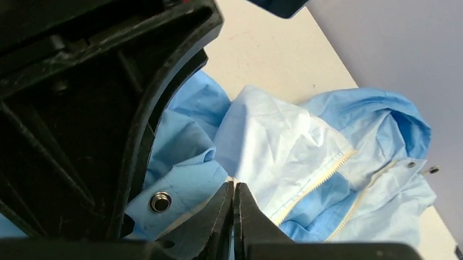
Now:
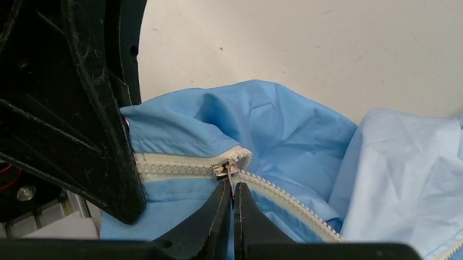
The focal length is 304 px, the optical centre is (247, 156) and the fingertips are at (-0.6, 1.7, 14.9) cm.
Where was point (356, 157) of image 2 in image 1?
[238, 124]
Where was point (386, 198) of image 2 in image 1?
[266, 160]
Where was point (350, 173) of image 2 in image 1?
[230, 136]
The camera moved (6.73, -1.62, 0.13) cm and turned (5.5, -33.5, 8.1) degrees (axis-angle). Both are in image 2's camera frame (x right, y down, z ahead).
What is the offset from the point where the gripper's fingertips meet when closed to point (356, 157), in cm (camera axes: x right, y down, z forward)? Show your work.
In image 1: (238, 124)
Lens distortion: small
With the camera's turn undone = (238, 124) rotated by (-5.5, 33.5, -8.1) degrees = (431, 139)
Shift in x = 431 − 356 = 75 px
Pixels from centre = 431 − 247 = 184 px
Depth = (focal length × move right − pixels from centre × move ahead) ÷ shift = (304 × 6.73 − 184 × 0.13) ÷ 75 = (2045.92 − 23.92) ÷ 75 = 2022 ÷ 75 = 27.0 cm
Right of the camera = (x − centre x) × depth ÷ focal length = (356 − 247) × 27.0 ÷ 304 = 9.7 cm
Down from the camera = (y − centre y) × depth ÷ focal length = (157 − 156) × 27.0 ÷ 304 = 0.1 cm
Offset = (right, down, depth) − fingertips = (9.7, 0.1, 27.0) − (-0.6, 1.7, 14.9) = (10.3, -1.6, 12.1) cm
Is that point where the fingertips would close? no
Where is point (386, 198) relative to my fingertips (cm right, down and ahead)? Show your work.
In image 1: (266, 160)
Lens distortion: small
With the camera's turn undone = (266, 160) rotated by (-5.5, 33.5, -8.1) degrees = (480, 176)
Shift in x = 480 − 386 = 94 px
Pixels from centre = 480 − 247 = 233 px
Depth = (focal length × move right − pixels from centre × move ahead) ÷ shift = (304 × 6.73 − 233 × 0.13) ÷ 94 = (2045.92 − 30.29) ÷ 94 = 2015.63 ÷ 94 = 21.4 cm
Right of the camera ≈ 10.0 cm
Down from the camera ≈ 3.0 cm
Offset = (right, down, depth) − fingertips = (10.0, 3.0, 21.4) − (-0.6, 1.7, 14.9) = (10.6, 1.3, 6.5) cm
Is that point where the fingertips would close? no
